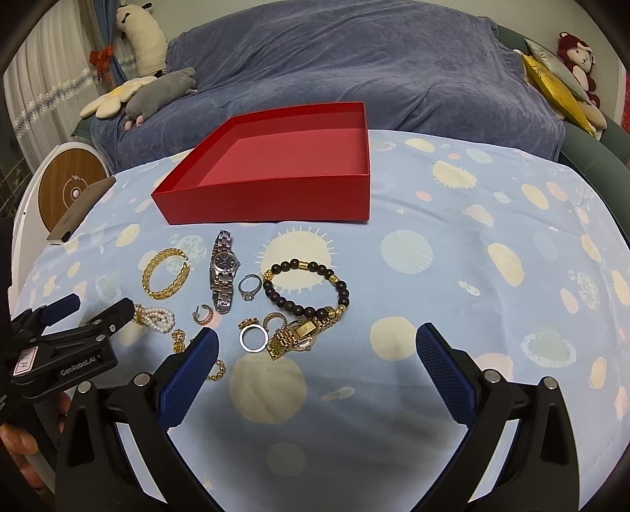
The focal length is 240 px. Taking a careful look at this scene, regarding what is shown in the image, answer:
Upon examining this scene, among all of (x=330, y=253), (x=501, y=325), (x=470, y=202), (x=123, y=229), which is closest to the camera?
(x=501, y=325)

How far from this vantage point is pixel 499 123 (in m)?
0.585

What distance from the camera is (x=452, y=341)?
14.1 cm

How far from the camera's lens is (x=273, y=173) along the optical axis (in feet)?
0.983

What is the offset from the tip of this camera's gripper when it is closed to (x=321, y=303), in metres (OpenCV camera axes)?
(0.004, -0.002, 0.046)

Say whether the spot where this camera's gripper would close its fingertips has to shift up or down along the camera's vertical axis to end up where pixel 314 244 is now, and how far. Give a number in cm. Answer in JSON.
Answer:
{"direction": "up", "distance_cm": 4.6}

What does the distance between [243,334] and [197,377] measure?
0.271 ft

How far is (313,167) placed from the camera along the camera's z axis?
29.5cm

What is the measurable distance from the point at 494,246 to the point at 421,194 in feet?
0.323

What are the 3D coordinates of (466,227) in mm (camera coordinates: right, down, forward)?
(149, -28, 205)

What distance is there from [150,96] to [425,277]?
1.342 m

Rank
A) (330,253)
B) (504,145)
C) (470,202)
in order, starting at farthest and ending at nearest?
(504,145) > (470,202) > (330,253)

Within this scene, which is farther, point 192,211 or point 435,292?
point 192,211

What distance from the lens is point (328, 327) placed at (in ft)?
0.529

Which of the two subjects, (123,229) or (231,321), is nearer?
(231,321)

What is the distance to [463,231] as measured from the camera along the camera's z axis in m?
0.202

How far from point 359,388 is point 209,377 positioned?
0.102 m

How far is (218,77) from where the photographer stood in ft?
3.175

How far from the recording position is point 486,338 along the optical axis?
13.6 cm

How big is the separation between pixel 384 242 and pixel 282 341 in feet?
0.396

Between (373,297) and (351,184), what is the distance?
91mm

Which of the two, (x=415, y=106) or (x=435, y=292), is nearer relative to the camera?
(x=435, y=292)

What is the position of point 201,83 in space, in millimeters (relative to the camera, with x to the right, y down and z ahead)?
(-652, -990, 1019)

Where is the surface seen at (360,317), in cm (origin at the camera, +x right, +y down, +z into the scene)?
(3.2, 4.3, 16.5)

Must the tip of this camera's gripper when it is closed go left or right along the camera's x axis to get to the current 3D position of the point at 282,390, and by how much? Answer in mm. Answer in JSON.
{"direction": "left", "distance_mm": 22}

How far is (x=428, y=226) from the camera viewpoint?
21.3 cm

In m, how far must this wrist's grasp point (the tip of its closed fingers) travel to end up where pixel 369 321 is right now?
0.050
